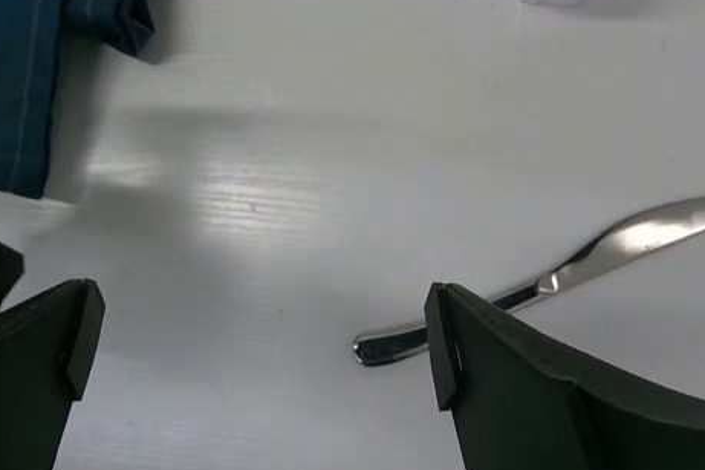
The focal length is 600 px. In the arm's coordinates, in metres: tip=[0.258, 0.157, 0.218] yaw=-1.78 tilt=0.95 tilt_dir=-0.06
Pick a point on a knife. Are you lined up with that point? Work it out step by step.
Knife: at (659, 227)
Where the gripper would land if lowered vertically: (346, 275)
Offset right in the image ≈ 0.168 m
Offset up in the image ≈ 0.027 m
Image right, in the arm's axes = (cos(yaw), sin(yaw)) = (cos(-1.78), sin(-1.78)) = (-0.208, -0.978)
Image up, in the arm's axes = (-sin(yaw), cos(yaw)) = (0.978, -0.208)
Move = offset right × image right + offset up × image up = 0.168 × (-0.208, -0.978) + 0.027 × (0.978, -0.208) = (-0.009, -0.170) m
Goal = tip + move = (0.258, 0.157) + (-0.009, -0.170) = (0.249, -0.013) m
Length of the move = √((-0.009)² + (-0.170)²) = 0.170 m
Lined up (within 0.02 m)? 0.170 ≥ 0.02, so no
